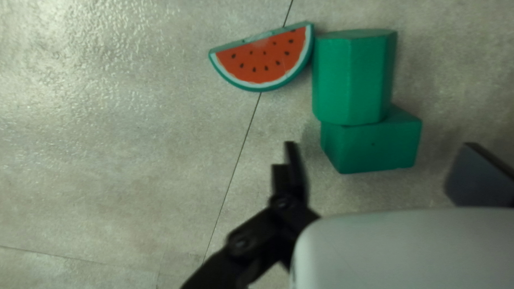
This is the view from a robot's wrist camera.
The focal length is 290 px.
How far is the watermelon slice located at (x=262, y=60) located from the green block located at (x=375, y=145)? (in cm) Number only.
7.0
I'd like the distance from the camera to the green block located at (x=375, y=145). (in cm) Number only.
14.3
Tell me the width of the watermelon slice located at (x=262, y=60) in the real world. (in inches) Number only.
1.1
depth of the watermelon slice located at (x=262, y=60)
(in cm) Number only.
13.8
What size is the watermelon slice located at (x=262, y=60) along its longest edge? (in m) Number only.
0.047
